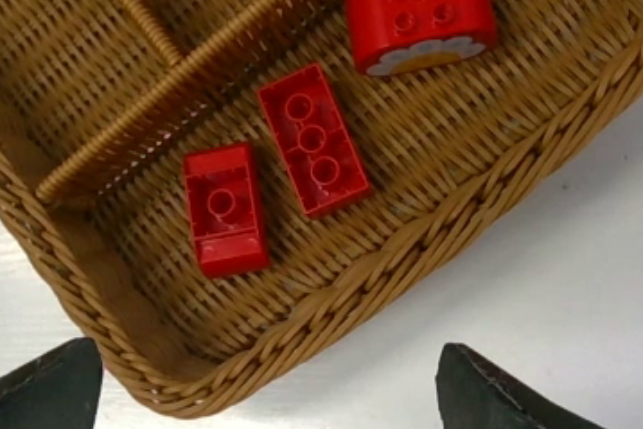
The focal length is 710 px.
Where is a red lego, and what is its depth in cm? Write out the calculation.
Pixel: (422, 17)
Endpoints: (351, 32), (488, 3)
Apparent span = √((488 - 351)² + (32 - 3)²) = 140 px
Physical span ≈ 5.9 cm
Depth = focal length × physical span / apparent span = 710 × 5.9 / 140 = 29.9 cm
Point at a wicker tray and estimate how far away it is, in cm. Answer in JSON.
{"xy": [70, 92], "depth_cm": 36.7}
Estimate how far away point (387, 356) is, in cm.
34.2
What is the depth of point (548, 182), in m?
0.329
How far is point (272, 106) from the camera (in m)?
0.328
